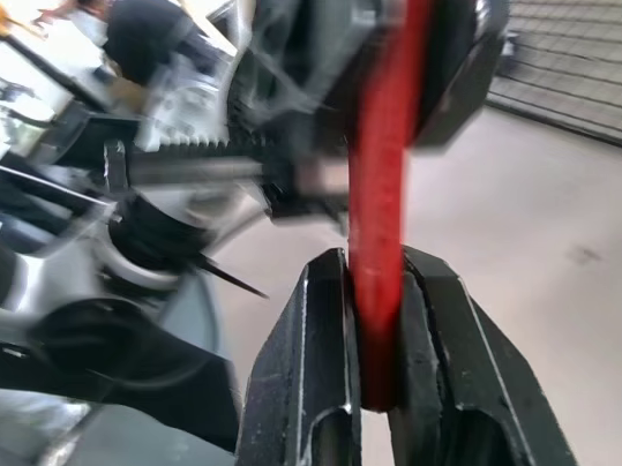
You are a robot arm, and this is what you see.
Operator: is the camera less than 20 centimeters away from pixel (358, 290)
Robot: yep
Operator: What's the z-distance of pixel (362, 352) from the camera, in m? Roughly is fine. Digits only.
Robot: 0.07
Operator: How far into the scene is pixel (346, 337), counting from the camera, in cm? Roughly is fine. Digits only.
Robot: 7
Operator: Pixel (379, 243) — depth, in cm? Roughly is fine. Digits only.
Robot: 7
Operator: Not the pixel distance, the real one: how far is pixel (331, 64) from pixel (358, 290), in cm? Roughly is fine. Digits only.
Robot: 4
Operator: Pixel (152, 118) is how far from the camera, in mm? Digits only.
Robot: 224
